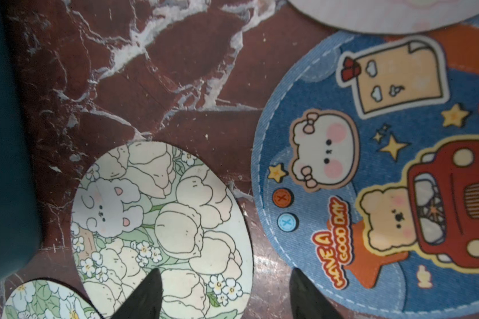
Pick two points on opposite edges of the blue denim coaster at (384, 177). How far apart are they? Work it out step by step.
Real size ≈ 17.2 cm
Opposite edges: (377, 35), (377, 315)
Size in the image = 315 − 35 = 280 px
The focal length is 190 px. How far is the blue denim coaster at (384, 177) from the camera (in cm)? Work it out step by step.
Depth = focal length × real size ÷ size in the image = 190 × 17.2 ÷ 280 = 11.7 cm
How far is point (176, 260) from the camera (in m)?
0.166
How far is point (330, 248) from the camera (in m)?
0.136
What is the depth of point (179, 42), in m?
0.148
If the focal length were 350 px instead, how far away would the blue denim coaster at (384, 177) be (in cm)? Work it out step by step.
Depth = focal length × real size ÷ size in the image = 350 × 17.2 ÷ 280 = 21.5 cm
